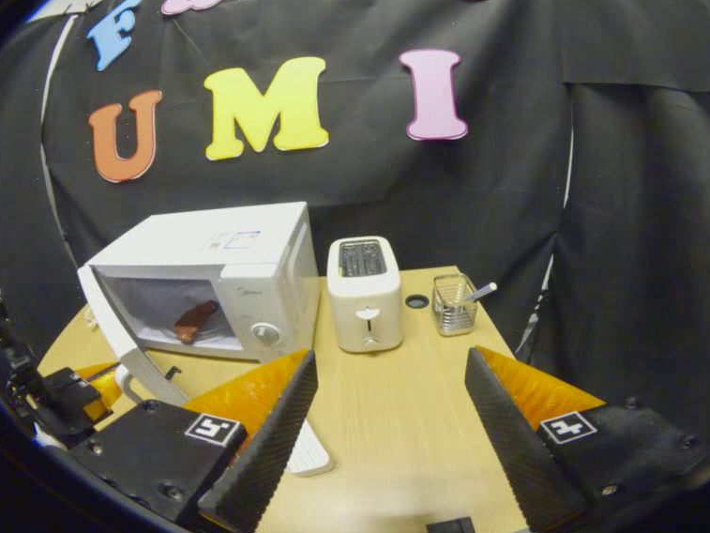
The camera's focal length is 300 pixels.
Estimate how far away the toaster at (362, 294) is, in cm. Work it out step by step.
Real span ~ 11.9 cm
Edge pixels: (329, 297), (400, 292)
Span in pixels = sqrt((400 - 329)**2 + (297 - 292)**2) = 71 px
Distance from the camera = focal length * real span / span in pixels = 300 * 11.9 / 71 = 50.3 cm
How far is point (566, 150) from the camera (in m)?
0.804
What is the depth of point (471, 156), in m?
0.830
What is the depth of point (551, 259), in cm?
99.5
